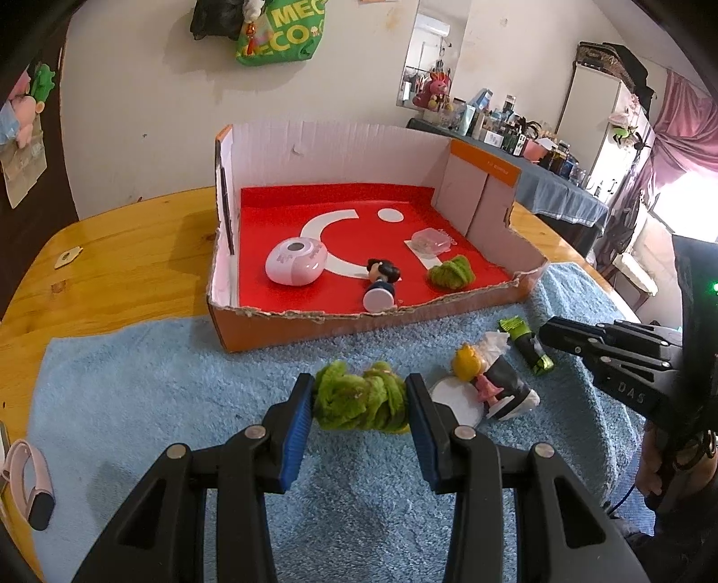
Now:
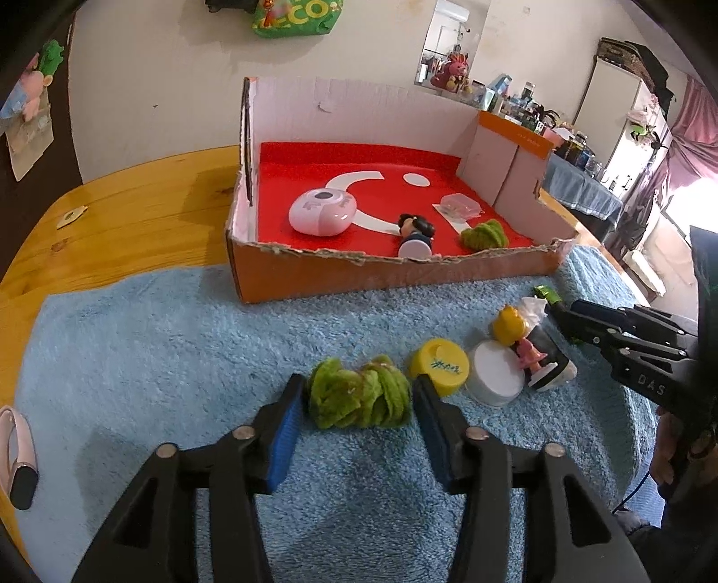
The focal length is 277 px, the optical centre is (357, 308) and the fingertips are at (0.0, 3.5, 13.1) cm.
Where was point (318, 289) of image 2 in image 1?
[292, 338]
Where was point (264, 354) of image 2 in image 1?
[247, 398]
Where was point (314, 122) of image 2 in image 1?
[288, 166]
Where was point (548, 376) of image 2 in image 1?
[505, 408]
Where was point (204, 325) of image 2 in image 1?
[195, 374]
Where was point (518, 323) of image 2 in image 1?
[474, 362]
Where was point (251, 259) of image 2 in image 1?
[229, 320]
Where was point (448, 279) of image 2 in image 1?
[414, 319]
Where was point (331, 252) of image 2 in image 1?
[295, 313]
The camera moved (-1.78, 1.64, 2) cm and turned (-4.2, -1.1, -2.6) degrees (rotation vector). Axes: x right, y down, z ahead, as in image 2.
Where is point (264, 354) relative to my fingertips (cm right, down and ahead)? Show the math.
Same point in image 1: (247, 398)
Lens distortion: too large to triangulate
Depth by eye: about 13.6 cm
Right of the camera: about -4.8 cm
Down from the camera: about 2.4 cm
From the fingertips = (right, down, depth) - fingertips = (-4.8, 2.4, 13.6) - (0.0, 3.5, 13.1) = (-4.8, -1.1, 0.5) cm
Between the fingers? maybe
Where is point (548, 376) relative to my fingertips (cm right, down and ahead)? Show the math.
Same point in image 1: (505, 408)
Lens distortion: too large to triangulate
Depth by eye: about 13.4 cm
Right of the camera: about 11.6 cm
Down from the camera: about 4.1 cm
From the fingertips = (right, down, depth) - fingertips = (11.6, 4.1, 13.4) - (0.0, 3.5, 13.1) = (11.6, 0.6, 0.3) cm
Between the fingers? no
